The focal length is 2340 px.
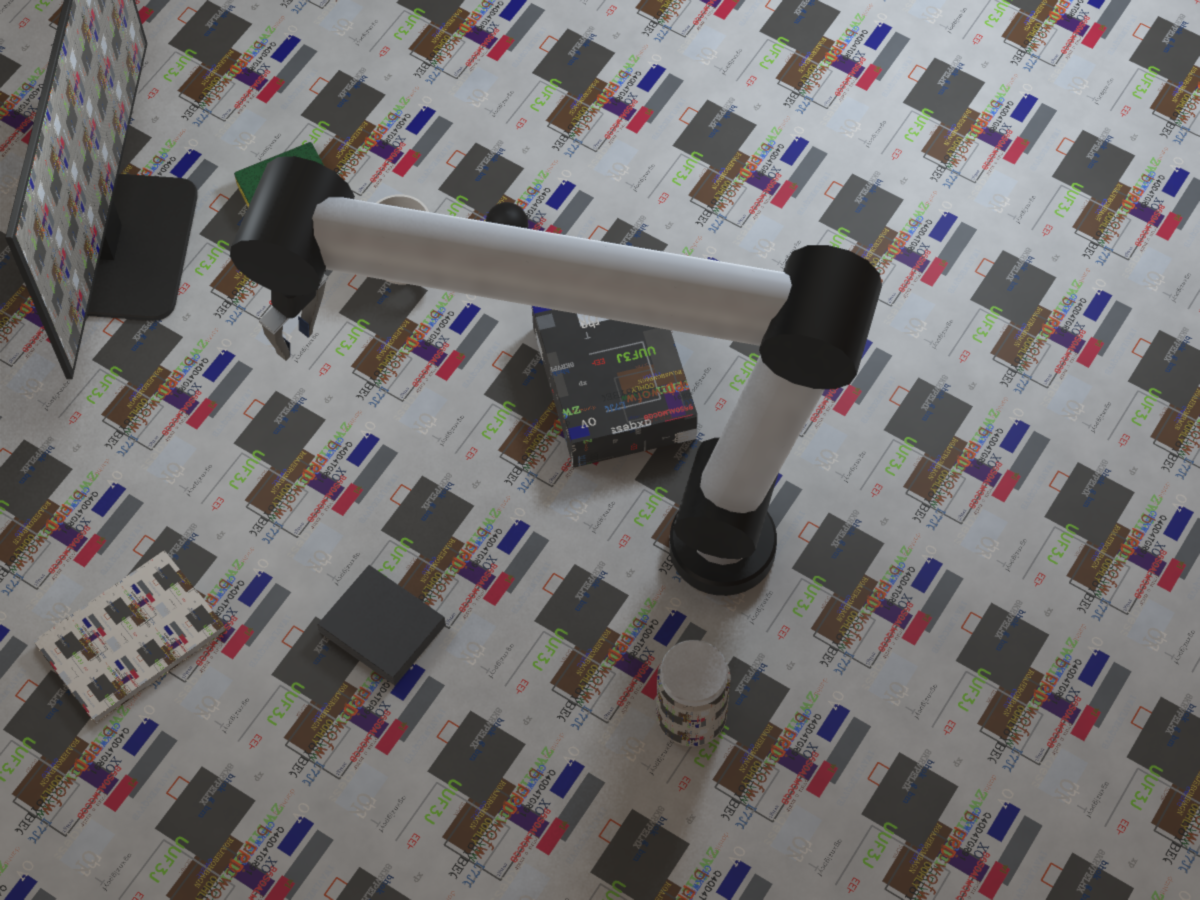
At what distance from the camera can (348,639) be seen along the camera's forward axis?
9.188 ft

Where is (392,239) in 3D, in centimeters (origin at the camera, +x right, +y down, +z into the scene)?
(-21.2, -21.5, 239.7)

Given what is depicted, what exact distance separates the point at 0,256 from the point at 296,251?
0.847m

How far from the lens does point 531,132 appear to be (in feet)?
10.411

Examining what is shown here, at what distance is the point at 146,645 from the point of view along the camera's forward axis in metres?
2.810

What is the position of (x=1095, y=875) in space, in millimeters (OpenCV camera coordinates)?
(567, 487, 2681)

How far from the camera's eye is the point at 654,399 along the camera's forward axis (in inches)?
114.34

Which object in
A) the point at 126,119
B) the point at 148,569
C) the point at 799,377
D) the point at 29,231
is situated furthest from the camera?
the point at 126,119

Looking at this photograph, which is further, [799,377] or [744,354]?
[744,354]

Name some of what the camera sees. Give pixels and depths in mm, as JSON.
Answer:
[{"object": "book", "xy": [129, 636], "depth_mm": 2816}]

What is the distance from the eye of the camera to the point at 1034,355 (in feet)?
9.848

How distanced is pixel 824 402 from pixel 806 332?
697 mm

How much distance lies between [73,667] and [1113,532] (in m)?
1.274

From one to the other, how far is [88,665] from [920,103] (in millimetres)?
1334

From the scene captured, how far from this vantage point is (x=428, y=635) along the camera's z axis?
2802 mm

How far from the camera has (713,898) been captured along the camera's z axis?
105.26 inches

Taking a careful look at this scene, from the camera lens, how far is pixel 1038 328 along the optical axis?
3.020 metres

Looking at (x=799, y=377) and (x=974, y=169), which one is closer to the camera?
(x=799, y=377)
